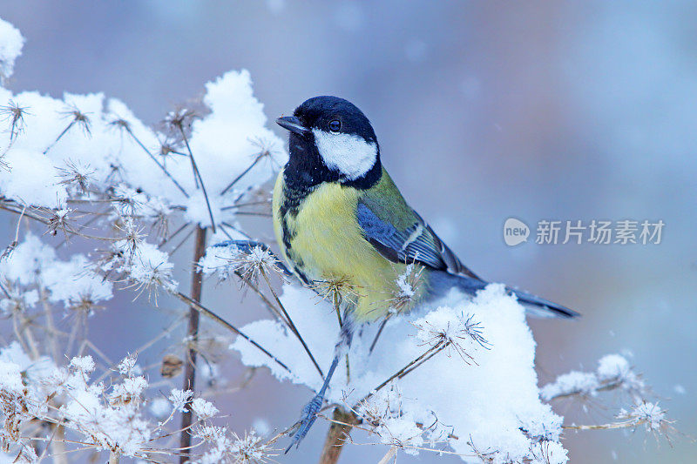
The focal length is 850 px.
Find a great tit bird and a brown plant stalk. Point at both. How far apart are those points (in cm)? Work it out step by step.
Great tit bird: at (359, 227), depth ≈ 35.6 cm
Brown plant stalk: at (192, 342), depth ≈ 29.3 cm
Offset across the image ≈ 7.1 cm
Depth offset = 35.6 - 29.3 = 6.3 cm
Straight-line distance = √(offset across the image² + depth offset²) = √(7.1² + 6.3²) = 9.5 cm
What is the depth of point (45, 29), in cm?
47.5
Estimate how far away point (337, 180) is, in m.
0.36
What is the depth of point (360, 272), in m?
0.35
